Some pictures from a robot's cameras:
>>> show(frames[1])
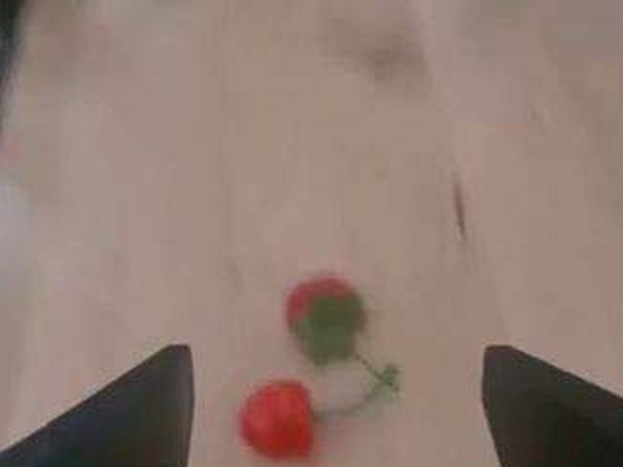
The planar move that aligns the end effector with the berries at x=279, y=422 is 0 inches left and 2 inches down.
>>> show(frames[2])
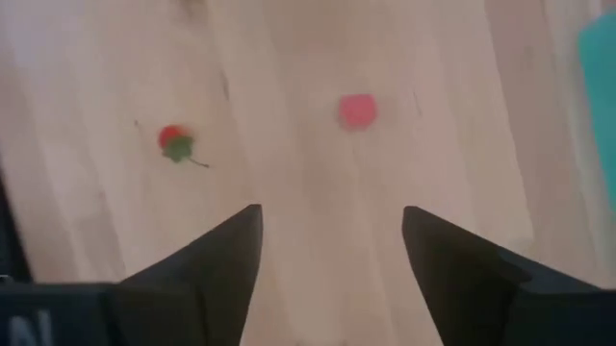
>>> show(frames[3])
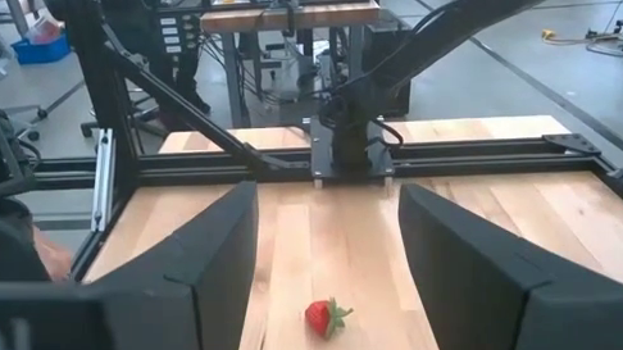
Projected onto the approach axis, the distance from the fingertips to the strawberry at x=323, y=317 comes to 9 inches.
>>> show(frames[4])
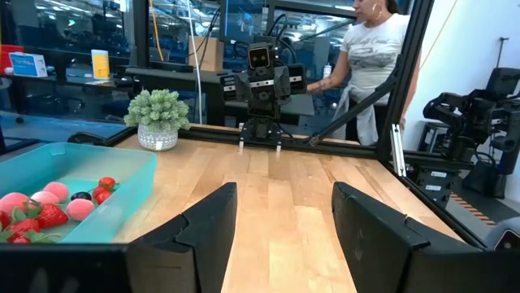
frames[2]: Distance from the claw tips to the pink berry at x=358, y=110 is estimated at 7 inches.
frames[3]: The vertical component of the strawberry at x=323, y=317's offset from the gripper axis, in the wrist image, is 10 inches down.
